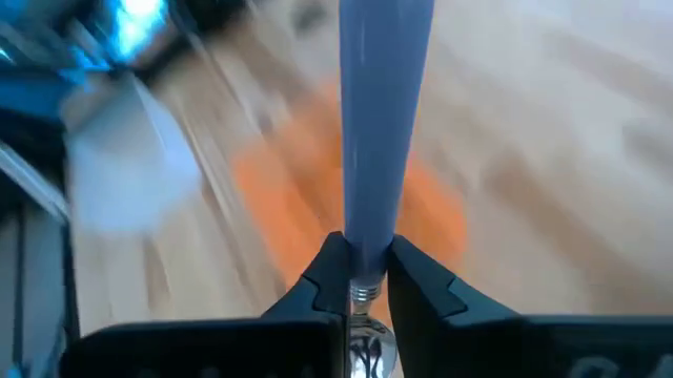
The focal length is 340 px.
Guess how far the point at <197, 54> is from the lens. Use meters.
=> 0.549 m from the camera.
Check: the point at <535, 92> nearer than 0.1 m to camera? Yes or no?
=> No.
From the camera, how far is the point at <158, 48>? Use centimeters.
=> It's 56.3 cm away.
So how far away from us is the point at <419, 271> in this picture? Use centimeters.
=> Maybe 7.8 cm.
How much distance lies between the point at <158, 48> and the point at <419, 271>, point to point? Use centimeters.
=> It's about 63.7 cm.
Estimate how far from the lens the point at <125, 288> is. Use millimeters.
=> Approximately 400 mm.
